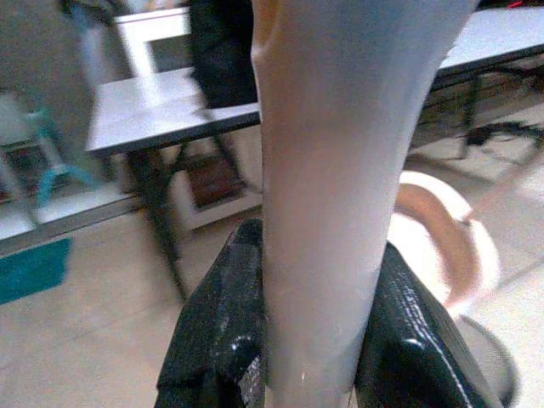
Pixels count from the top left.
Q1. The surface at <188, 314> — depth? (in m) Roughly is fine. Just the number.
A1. 0.06

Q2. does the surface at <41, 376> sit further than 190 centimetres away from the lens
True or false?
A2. false

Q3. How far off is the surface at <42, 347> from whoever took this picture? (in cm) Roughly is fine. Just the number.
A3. 93

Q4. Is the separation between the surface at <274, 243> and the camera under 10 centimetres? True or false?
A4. true

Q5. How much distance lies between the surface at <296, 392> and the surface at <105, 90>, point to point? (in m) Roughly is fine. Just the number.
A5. 0.95

